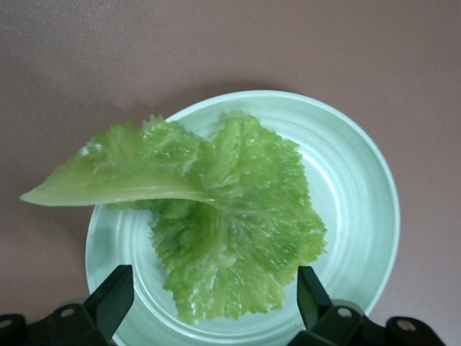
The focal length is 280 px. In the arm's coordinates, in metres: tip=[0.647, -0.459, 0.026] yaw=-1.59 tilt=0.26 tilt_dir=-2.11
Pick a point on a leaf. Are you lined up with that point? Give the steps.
Leaf: at (231, 217)
Spot straight below the gripper: (215, 281)
Offset right in the picture: about 0.010 m
Offset up in the picture: about 0.038 m
Picture right, in the arm's axes = (cos(yaw), sin(yaw)) = (cos(-1.59), sin(-1.59)) = (-0.019, -1.000)
Picture up, in the arm's axes = (-sin(yaw), cos(yaw)) = (1.000, -0.019)
Move = offset right * picture right + offset up * picture up = 0.010 * (-0.019, -1.000) + 0.038 * (1.000, -0.019) = (0.038, -0.011) m
Goal = tip + move = (0.647, -0.459) + (0.038, -0.011) = (0.685, -0.470) m
Length of the move = sqrt(0.038^2 + (-0.011)^2) = 0.040 m
Lined up (within 0.02 m)? 0.040 >= 0.02, so no
